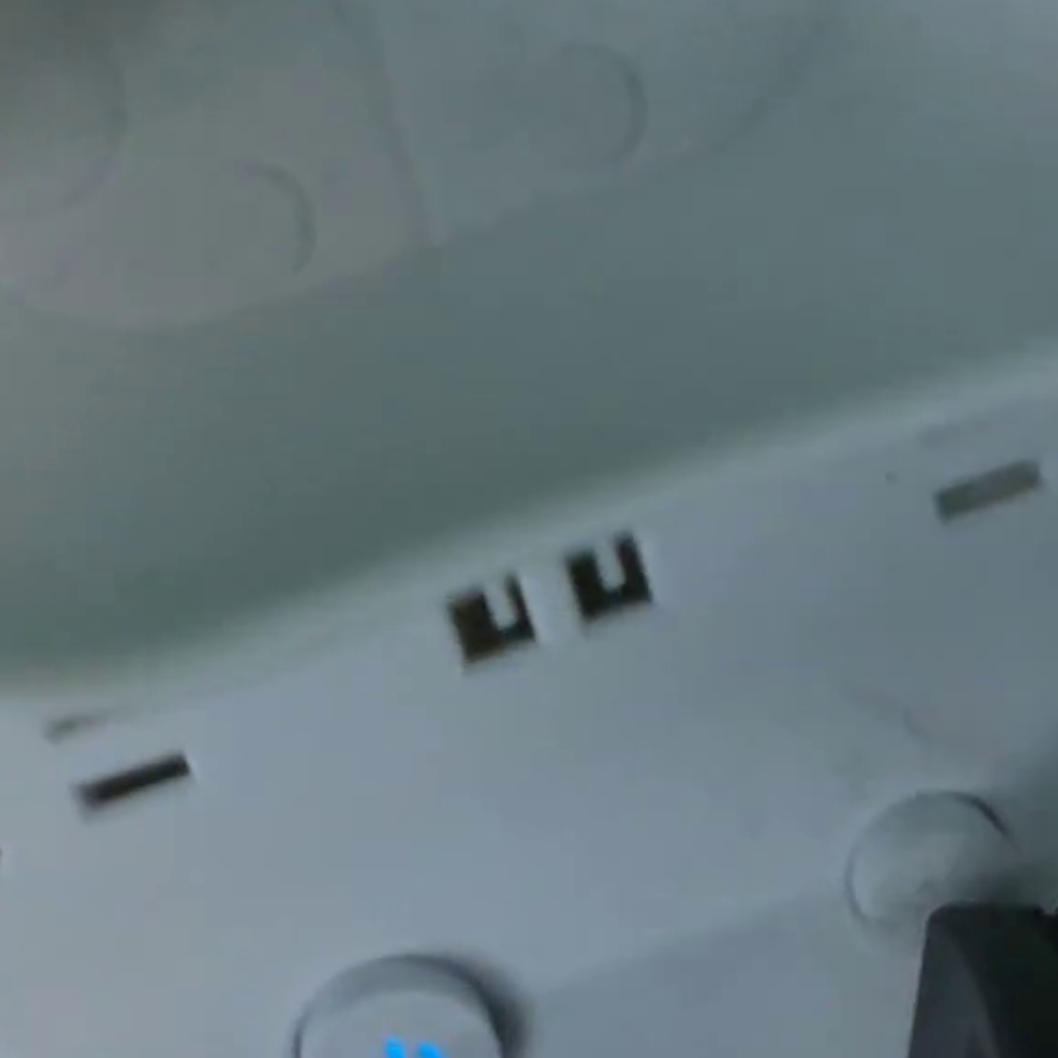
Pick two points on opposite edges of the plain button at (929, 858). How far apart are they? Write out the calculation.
Physical span ≈ 1.3 cm
Edges: (847, 885), (1009, 834)
Apparent span = sqrt((1009 - 847)^2 + (885 - 834)^2) = 170 px
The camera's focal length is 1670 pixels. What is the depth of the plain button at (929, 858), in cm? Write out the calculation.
Depth = focal length * physical span / apparent span = 1670 * 1.3 / 170 = 12.8 cm
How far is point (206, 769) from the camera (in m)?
0.114
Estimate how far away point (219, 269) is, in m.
0.107
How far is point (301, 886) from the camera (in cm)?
11.8
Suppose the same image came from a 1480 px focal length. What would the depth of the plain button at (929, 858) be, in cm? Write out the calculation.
Depth = focal length * physical span / apparent span = 1480 * 1.3 / 170 = 11.3 cm
